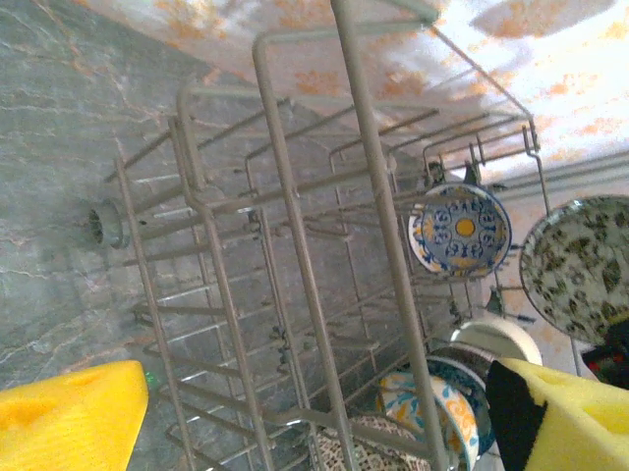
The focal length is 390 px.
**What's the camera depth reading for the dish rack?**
36.7 centimeters

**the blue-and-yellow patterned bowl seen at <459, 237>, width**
11.9 centimeters

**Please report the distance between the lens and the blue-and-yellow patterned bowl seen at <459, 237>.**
50.5 centimeters

